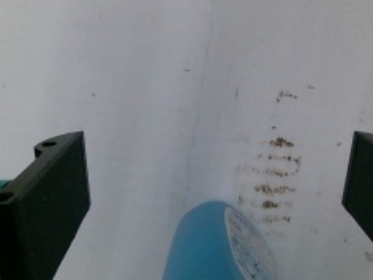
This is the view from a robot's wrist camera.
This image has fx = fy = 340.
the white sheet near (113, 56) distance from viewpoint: 0.250 metres
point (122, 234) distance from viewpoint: 0.256 metres
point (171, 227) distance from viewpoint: 0.252 metres
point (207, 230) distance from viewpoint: 0.184 metres
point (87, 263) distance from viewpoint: 0.259 metres
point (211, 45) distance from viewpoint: 0.243 metres
